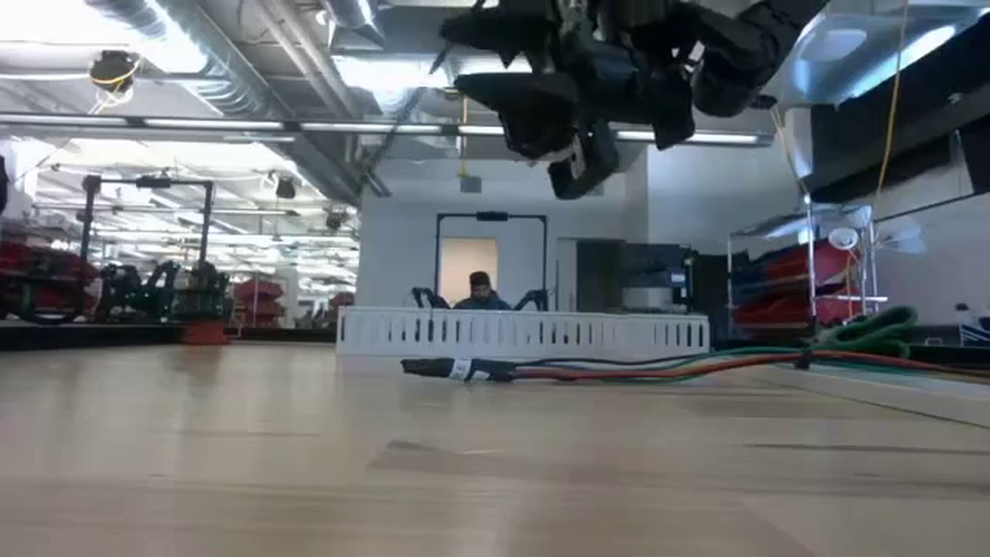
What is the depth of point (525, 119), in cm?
35.5
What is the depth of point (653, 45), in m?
0.423
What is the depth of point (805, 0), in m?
0.396
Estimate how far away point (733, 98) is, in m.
0.404
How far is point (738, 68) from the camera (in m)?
0.378
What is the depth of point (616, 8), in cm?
41.0
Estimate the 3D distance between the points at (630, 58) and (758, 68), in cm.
10.2
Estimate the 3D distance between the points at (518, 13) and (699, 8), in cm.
15.0
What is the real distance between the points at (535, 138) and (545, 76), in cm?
4.5
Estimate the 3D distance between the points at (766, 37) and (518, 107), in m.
0.198
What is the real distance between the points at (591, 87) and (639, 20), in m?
0.093
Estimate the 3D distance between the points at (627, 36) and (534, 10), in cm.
8.3
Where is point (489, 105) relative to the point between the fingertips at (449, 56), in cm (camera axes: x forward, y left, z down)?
1.2, -2.6, 2.8
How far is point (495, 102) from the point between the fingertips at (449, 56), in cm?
4.2
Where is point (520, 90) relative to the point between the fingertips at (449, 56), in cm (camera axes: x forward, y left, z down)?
-0.3, -4.6, 2.3
